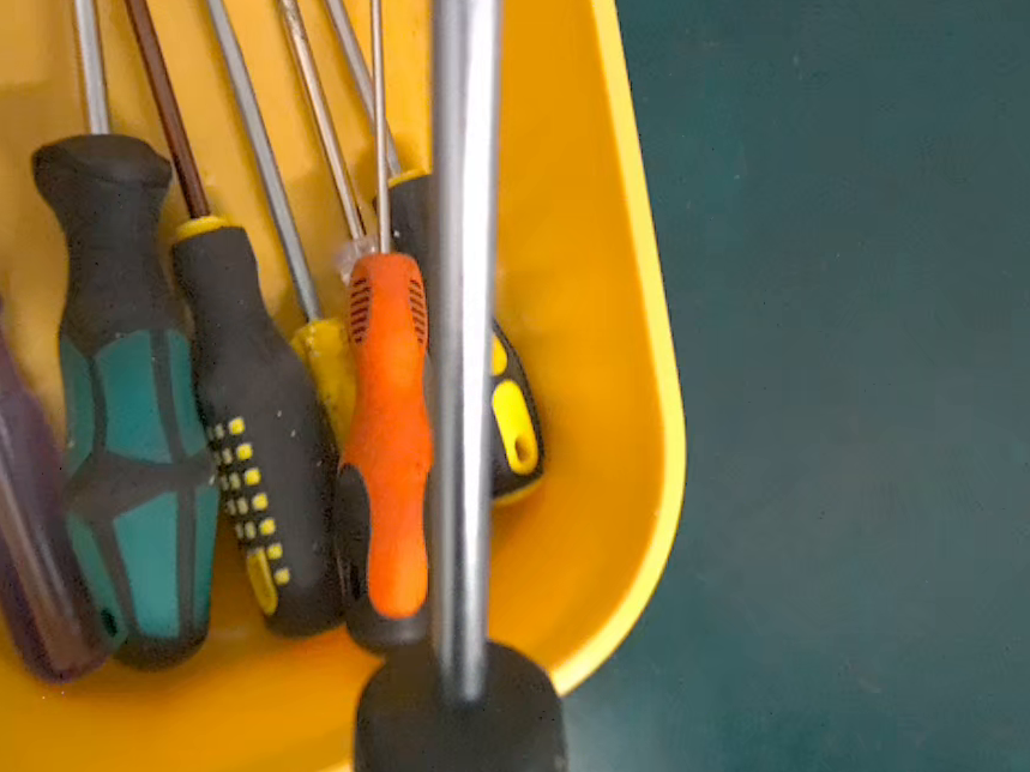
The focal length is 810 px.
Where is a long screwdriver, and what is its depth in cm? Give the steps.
Pixel: (143, 496)
Edges: (93, 6), (158, 667)
Size in pixels = √((158 - 93)² + (667 - 6)²) = 664 px
Physical size ≈ 13.6 cm
Depth = focal length · physical size / size in pixels = 810 · 13.6 / 664 = 16.6 cm
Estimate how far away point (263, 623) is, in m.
0.195
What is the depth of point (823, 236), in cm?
27.2
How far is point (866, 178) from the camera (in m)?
0.278
